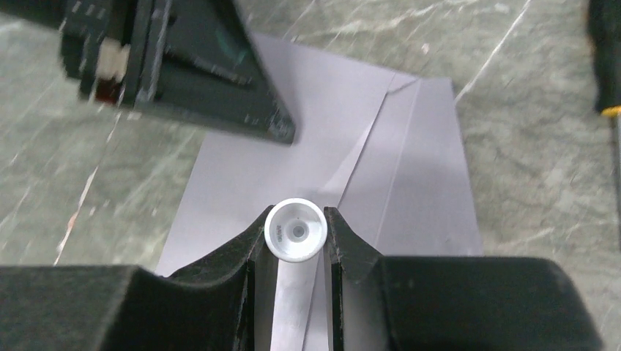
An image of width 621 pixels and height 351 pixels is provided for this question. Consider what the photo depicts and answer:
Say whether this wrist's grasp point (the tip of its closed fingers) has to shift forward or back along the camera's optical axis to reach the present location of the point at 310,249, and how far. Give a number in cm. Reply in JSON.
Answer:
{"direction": "back", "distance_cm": 3.8}

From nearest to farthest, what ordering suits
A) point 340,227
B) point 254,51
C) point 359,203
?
point 340,227 < point 254,51 < point 359,203

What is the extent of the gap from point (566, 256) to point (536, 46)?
0.123m

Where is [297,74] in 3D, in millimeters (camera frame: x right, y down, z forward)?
(-11, -59, 188)

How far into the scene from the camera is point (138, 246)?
0.579 ft

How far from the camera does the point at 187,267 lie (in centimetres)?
8.1

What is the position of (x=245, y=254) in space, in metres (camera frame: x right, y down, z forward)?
(-0.020, 0.023, 0.089)

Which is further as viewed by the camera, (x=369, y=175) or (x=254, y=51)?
(x=369, y=175)

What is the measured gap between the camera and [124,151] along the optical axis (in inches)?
7.29

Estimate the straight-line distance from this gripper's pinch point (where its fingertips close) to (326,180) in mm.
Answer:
34

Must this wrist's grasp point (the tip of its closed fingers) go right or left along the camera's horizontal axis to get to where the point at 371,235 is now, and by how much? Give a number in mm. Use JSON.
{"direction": "right", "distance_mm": 36}

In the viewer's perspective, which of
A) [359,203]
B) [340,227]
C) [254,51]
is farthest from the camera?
[359,203]

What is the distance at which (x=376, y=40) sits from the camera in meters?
0.192

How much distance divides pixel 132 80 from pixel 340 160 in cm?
10.7

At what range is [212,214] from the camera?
0.177m

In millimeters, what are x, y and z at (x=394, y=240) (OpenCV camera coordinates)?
(43, 36, 173)

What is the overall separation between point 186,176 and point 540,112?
0.682 feet

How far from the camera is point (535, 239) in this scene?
172mm

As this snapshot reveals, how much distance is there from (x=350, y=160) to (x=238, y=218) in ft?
0.230

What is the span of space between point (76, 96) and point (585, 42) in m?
0.309

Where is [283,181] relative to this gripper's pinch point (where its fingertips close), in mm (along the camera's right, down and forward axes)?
(-13, -14, 29)

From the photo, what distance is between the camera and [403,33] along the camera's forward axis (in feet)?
0.630

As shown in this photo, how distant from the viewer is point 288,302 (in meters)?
0.167

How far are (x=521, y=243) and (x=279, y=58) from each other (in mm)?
172

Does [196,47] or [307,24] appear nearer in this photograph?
[196,47]

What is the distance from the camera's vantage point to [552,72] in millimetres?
186

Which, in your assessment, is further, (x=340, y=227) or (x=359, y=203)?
(x=359, y=203)
